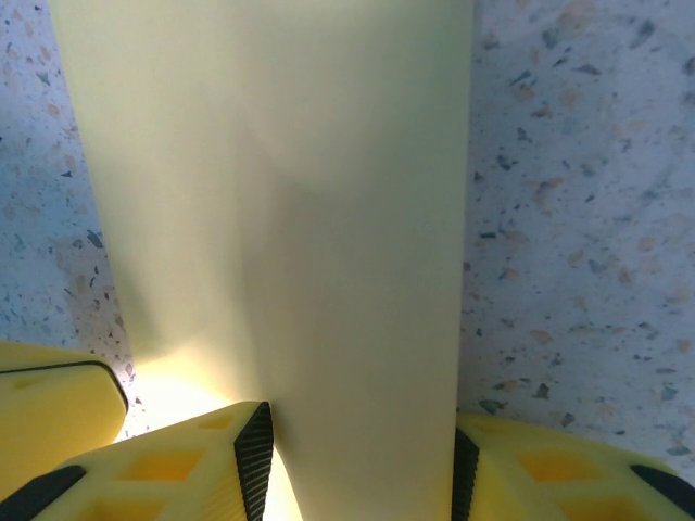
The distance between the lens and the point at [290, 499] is 102 millimeters.
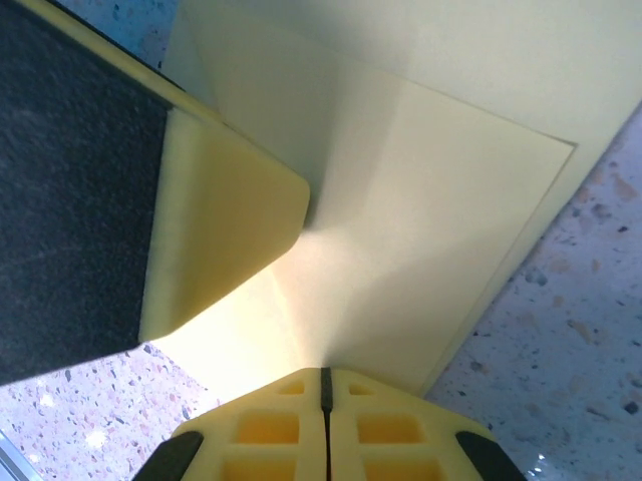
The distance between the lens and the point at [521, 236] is 70 millimeters.
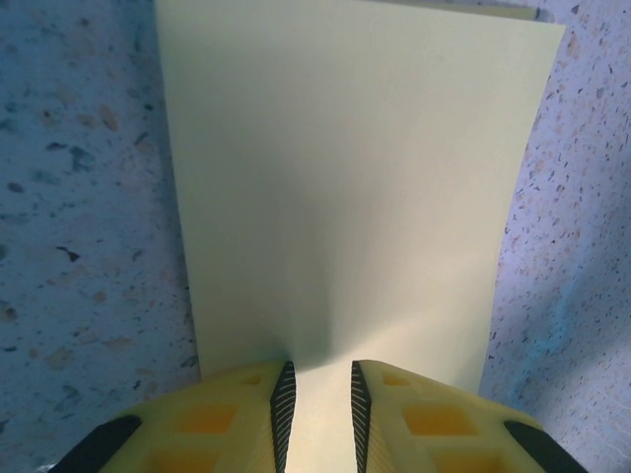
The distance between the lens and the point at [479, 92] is 94 millimeters.
